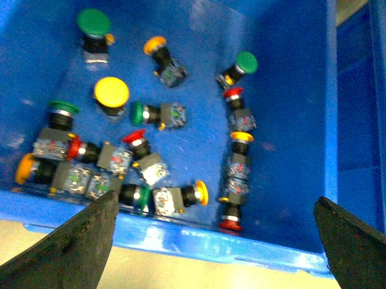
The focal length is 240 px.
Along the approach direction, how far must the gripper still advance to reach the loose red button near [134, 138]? Approximately 19.5 cm.
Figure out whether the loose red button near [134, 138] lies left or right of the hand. Left.
